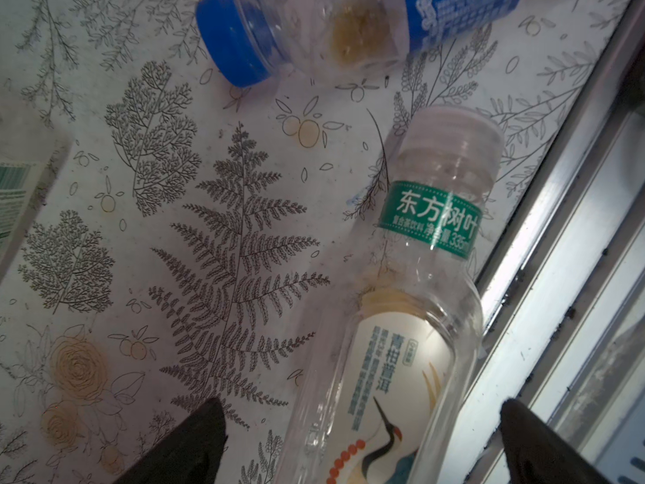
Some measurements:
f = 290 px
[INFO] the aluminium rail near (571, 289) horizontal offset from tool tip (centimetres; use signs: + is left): -10.2
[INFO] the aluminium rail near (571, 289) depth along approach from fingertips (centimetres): 5.9
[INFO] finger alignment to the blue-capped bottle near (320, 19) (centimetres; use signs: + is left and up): +1.7, +10.8
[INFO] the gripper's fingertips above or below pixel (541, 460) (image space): above
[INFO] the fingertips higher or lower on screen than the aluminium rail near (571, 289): lower
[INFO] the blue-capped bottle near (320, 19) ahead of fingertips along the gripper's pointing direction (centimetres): 6.8
